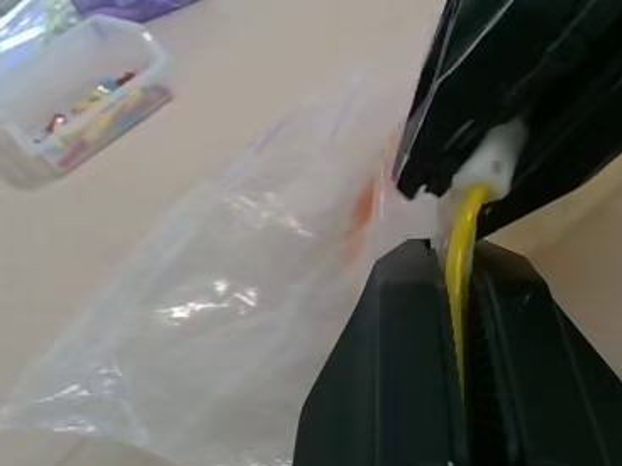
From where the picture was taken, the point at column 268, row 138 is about 259 mm away.
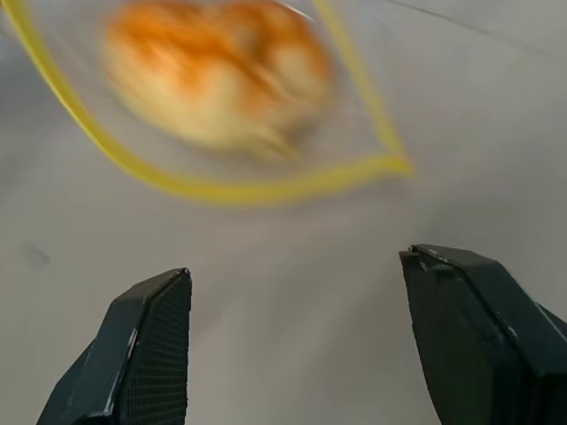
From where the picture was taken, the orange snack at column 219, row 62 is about 192 mm away.
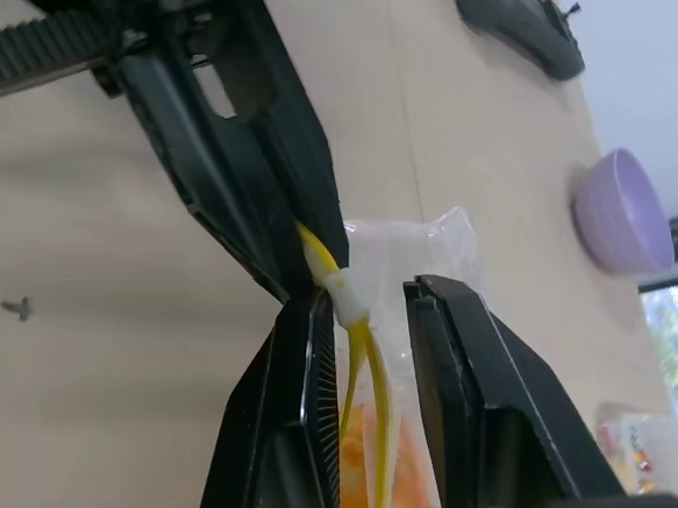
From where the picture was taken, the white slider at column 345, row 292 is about 94 mm away.
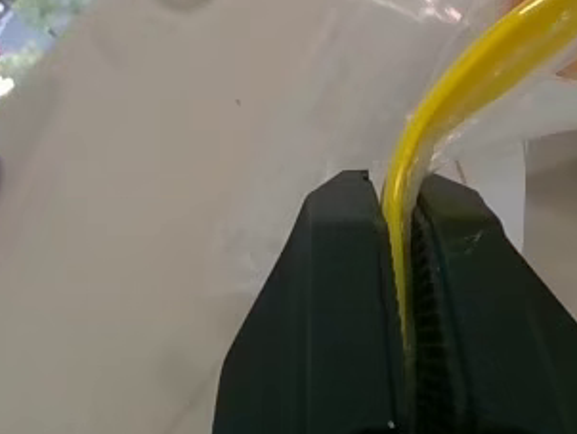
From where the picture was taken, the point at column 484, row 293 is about 70 mm away.
